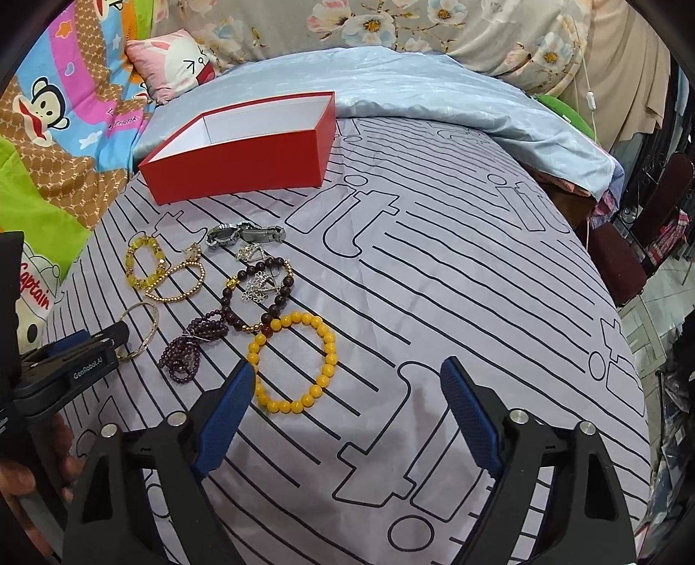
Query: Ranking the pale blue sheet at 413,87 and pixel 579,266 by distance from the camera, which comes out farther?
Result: the pale blue sheet at 413,87
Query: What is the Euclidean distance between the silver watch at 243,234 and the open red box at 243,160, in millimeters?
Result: 84 mm
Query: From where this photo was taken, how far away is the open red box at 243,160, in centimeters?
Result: 23.6 cm
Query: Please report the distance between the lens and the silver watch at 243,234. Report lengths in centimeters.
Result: 22.6 cm
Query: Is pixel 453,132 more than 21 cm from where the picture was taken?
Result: yes
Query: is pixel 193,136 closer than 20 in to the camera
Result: yes
